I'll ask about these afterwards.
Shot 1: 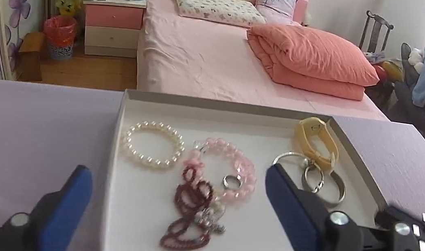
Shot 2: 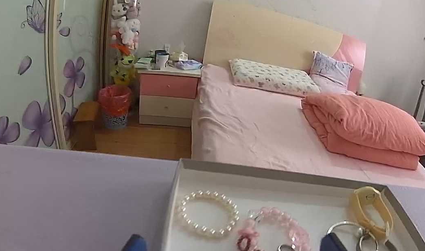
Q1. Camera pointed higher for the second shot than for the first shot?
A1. Yes.

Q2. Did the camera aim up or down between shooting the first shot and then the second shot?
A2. Up.

